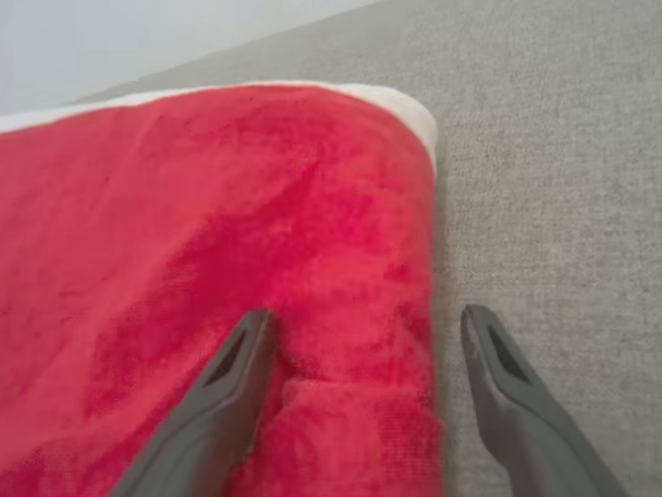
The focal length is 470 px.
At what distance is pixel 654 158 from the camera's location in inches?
4.45

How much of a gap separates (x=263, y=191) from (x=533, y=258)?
67 mm

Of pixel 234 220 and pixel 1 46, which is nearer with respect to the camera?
pixel 234 220

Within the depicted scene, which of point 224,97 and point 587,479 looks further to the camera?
point 224,97

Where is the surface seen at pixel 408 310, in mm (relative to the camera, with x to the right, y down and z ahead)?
(16, 12, 93)

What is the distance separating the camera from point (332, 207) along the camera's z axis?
0.362 feet

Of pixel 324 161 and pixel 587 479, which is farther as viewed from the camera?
pixel 324 161

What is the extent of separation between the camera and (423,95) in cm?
18.2

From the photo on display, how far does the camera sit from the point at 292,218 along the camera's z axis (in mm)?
113

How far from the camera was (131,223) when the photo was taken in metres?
0.119

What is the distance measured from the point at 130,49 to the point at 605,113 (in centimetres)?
65.7

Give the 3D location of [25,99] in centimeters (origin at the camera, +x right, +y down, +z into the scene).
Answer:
(-47.0, -22.7, 80.0)

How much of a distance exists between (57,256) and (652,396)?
0.135 meters

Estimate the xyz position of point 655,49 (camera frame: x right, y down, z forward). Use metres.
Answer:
(0.101, -0.063, 0.142)

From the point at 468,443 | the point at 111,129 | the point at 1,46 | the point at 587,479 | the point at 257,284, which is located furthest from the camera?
the point at 1,46

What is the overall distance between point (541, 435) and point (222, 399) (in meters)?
0.054

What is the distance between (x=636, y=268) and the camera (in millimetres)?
95

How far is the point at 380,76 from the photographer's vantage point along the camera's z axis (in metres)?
0.208

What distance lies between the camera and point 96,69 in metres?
0.702

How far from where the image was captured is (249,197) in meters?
0.115

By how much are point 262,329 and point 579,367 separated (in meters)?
0.065

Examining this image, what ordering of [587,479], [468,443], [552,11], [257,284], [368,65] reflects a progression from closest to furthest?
[587,479] → [468,443] → [257,284] → [552,11] → [368,65]

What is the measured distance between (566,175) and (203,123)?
9.4cm
